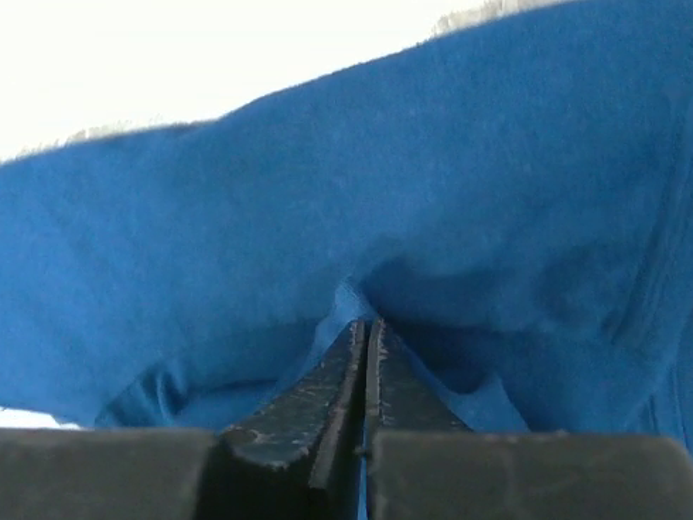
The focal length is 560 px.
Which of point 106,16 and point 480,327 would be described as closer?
point 480,327

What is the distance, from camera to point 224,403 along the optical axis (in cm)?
21.1

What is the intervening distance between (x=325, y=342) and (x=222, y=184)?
0.061 meters

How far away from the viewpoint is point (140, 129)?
195 millimetres

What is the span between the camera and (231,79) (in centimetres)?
17.7

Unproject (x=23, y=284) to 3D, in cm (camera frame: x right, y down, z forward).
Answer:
(-13.3, 1.0, 23.9)

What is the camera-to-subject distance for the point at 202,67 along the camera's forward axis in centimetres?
17.9

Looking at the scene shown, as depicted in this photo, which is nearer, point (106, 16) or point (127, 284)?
point (106, 16)

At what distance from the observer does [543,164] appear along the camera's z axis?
139 millimetres

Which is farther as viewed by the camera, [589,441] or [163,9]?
[163,9]

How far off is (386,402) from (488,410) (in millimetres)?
85

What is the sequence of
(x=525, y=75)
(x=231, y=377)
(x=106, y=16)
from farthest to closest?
(x=231, y=377) > (x=106, y=16) > (x=525, y=75)

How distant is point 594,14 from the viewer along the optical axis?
4.84 inches

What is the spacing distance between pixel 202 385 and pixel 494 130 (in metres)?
0.146

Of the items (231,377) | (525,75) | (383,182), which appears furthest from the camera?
(231,377)

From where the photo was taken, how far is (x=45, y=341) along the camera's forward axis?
0.247 meters

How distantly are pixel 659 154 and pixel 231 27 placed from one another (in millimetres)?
126

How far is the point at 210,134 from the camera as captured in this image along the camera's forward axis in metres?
0.175

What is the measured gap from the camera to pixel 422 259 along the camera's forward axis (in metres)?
0.161

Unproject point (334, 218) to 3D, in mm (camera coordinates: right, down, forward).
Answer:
(-3, -13, 170)

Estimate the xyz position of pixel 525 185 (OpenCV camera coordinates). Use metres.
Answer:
(0.047, -0.019, 0.143)

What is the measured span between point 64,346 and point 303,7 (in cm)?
17.4

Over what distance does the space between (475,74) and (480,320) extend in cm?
7.0
